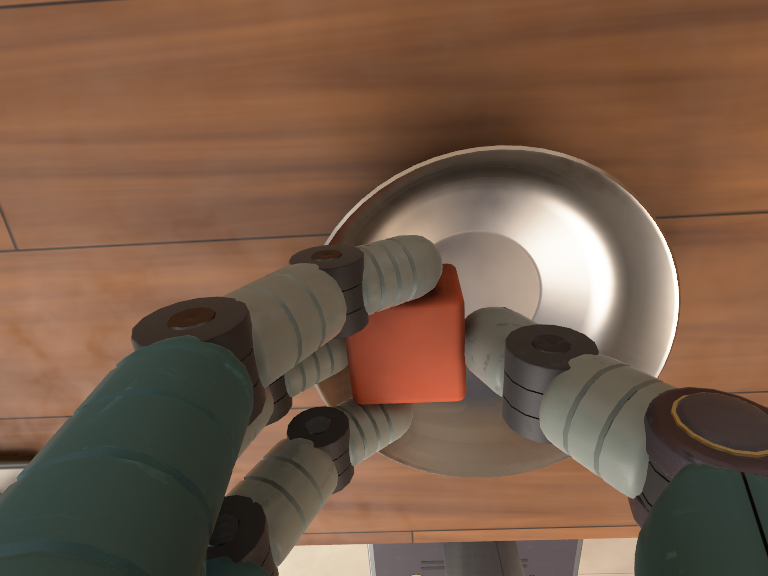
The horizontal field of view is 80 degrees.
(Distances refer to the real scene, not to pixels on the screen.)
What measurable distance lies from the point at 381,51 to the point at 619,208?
0.134m

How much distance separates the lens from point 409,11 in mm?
216

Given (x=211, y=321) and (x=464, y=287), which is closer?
(x=211, y=321)

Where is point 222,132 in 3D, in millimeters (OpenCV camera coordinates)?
(-84, -81, 239)

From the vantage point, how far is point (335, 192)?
251mm

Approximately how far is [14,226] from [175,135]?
113 millimetres

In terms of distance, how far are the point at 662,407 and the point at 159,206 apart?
252 millimetres

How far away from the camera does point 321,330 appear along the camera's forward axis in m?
0.139

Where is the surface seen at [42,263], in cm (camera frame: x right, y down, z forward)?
(-20.1, -1.4, 27.1)

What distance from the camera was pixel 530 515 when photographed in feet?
1.134

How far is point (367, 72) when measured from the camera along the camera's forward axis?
227 millimetres

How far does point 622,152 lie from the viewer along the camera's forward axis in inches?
9.43

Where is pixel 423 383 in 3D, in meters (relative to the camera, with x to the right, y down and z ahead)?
(0.017, 0.040, 0.193)

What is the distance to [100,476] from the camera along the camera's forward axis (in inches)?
2.63

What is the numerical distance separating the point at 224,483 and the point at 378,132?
0.634 feet

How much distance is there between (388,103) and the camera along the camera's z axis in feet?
0.762

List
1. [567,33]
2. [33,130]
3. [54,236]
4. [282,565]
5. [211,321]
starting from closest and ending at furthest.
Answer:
[211,321]
[567,33]
[33,130]
[54,236]
[282,565]

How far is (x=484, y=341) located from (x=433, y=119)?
0.399 feet

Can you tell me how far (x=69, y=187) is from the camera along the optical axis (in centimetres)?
25.2

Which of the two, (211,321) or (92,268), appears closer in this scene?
(211,321)

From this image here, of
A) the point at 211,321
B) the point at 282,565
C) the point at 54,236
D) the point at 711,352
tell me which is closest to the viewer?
the point at 211,321

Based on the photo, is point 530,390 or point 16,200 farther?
point 16,200

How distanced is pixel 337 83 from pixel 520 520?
32.8 cm
